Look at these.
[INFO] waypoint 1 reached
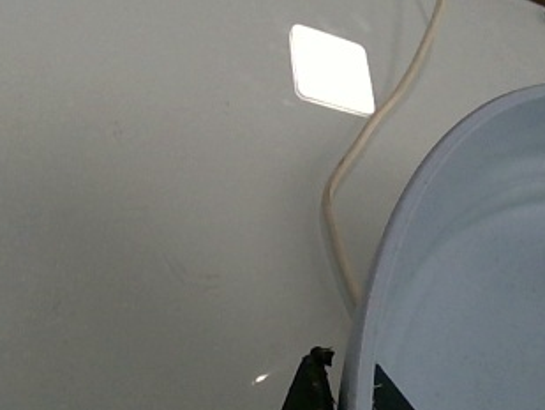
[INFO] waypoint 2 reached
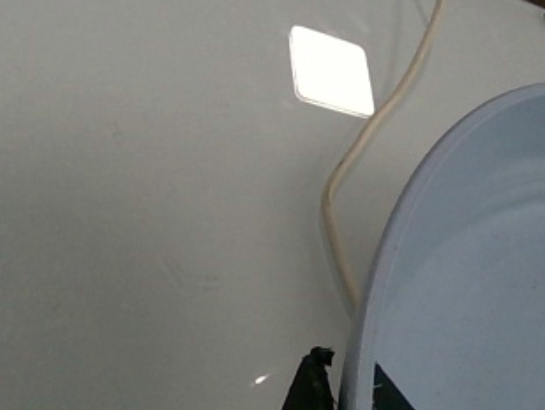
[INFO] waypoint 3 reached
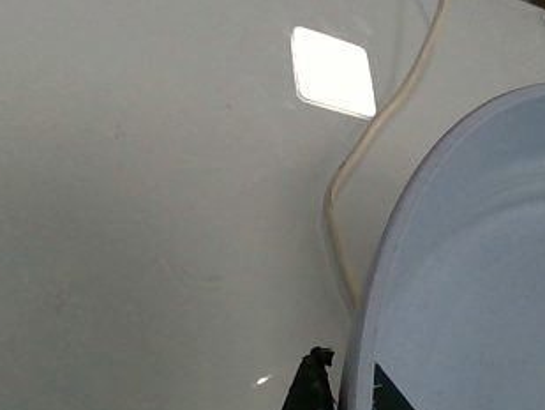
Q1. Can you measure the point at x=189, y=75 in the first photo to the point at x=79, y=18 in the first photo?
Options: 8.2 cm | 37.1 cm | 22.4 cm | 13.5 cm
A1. 8.2 cm

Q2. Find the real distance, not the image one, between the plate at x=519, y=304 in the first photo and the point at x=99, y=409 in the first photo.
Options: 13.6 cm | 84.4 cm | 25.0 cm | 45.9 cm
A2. 25.0 cm

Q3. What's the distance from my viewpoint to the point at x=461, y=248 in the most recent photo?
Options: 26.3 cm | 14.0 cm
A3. 14.0 cm

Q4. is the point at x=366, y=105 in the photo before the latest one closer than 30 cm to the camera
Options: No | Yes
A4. No

